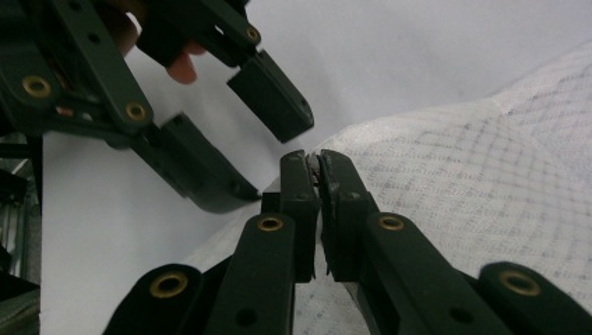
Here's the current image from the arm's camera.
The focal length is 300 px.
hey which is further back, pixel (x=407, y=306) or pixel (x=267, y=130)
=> Pixel (x=267, y=130), I'd say.
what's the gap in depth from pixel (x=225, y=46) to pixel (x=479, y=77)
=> Roughly 0.031 m farther from the camera.
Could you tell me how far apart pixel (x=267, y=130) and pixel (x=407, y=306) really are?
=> approx 0.142 m
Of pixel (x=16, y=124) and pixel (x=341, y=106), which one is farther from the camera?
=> Pixel (x=341, y=106), it's more distant.
